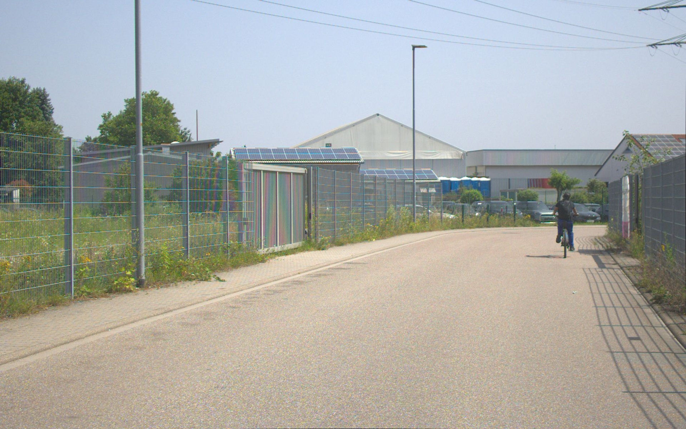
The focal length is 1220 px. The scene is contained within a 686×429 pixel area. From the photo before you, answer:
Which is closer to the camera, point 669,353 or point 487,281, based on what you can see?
point 669,353

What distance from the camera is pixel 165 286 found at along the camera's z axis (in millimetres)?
18115

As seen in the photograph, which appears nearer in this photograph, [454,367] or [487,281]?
[454,367]

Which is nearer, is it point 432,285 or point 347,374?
point 347,374

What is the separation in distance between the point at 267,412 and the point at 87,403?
52.9 inches

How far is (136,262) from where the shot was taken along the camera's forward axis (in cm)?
1788

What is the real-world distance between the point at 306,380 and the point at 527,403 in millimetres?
1914

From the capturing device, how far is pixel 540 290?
19.4 m

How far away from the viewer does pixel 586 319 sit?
49.8 ft

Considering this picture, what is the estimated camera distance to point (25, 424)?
25.9 ft

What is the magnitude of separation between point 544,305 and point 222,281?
5.38m

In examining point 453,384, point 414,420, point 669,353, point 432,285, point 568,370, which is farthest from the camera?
point 432,285

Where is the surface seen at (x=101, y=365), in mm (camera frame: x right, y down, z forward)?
(-2065, 1334, 10581)

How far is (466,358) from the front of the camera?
11302 millimetres

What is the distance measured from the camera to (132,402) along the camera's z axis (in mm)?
8772

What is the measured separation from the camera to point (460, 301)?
17211mm

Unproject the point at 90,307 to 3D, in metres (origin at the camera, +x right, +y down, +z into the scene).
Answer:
(-3.06, 1.18, 14.96)

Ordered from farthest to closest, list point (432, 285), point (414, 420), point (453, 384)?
point (432, 285), point (453, 384), point (414, 420)

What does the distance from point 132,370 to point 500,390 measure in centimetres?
307

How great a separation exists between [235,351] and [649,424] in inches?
178

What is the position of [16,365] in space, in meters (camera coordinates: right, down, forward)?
(-2.76, 1.32, 10.44)

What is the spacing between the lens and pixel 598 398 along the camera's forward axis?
363 inches

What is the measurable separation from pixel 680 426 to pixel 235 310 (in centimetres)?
795
